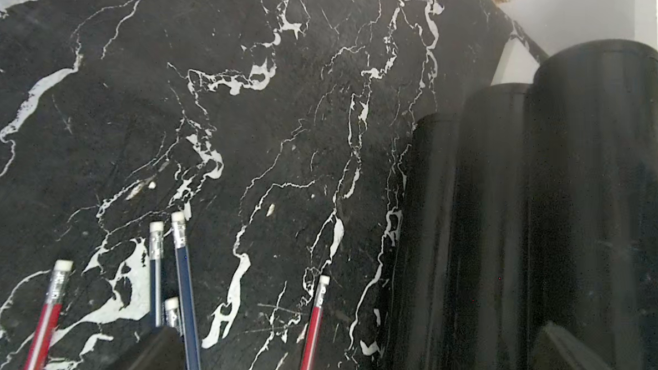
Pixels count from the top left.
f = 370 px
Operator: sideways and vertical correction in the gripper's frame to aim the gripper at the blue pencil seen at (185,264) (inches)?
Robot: Left: 4.0 inches, down: 2.8 inches.
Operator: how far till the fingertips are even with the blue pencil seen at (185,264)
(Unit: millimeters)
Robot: ~99 millimeters.
